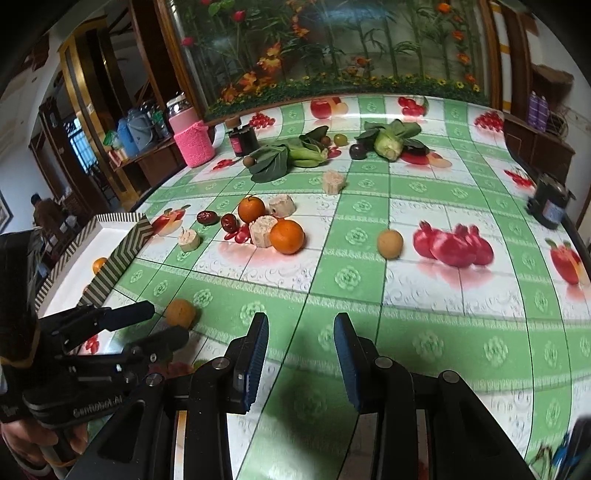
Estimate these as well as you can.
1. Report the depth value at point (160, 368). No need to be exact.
6in.
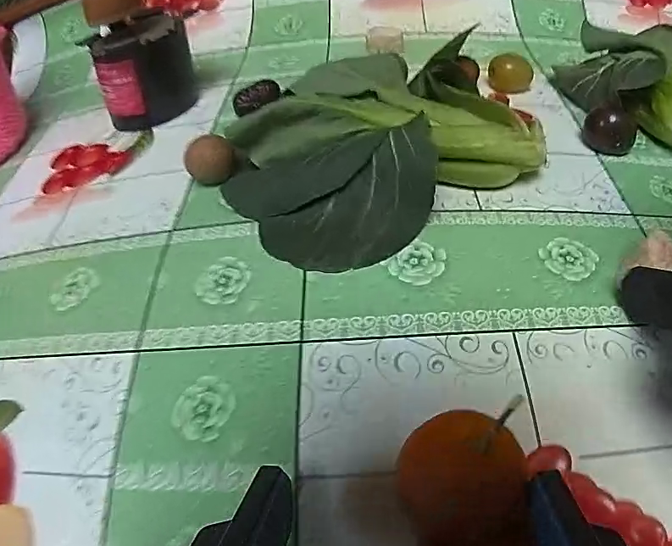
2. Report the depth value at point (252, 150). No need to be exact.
9in.
